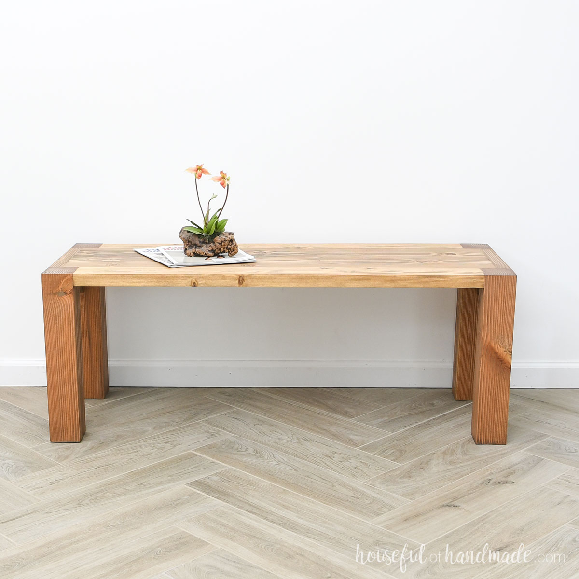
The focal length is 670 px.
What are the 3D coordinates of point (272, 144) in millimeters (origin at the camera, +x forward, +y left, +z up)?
(2541, 64, 555)

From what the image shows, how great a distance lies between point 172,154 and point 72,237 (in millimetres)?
516

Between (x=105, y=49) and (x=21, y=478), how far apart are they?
5.05ft

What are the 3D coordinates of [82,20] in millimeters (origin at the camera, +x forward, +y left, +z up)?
(2457, 765, 995)

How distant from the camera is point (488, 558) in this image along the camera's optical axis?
5.27 ft

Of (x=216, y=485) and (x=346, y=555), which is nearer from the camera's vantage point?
(x=346, y=555)

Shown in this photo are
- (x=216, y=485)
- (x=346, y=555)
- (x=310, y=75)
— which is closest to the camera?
(x=346, y=555)

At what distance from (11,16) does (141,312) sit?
120 cm

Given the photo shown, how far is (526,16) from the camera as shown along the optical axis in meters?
2.44

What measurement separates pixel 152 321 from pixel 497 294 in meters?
1.35

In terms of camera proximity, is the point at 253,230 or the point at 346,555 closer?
the point at 346,555

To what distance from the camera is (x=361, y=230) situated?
261 cm

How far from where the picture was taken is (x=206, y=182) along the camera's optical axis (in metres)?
2.56

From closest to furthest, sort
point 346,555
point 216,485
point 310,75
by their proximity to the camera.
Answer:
point 346,555, point 216,485, point 310,75

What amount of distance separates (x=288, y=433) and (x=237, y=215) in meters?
0.87

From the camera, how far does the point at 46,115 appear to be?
8.29 feet

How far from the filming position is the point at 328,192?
8.48 feet

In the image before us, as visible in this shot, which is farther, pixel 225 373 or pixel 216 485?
pixel 225 373

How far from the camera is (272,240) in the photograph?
262 centimetres

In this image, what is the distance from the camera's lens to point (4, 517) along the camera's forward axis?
1.77 metres

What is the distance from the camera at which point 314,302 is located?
2.67 m

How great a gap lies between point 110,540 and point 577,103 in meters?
2.19

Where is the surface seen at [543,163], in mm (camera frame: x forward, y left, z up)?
(2547, -972, 483)
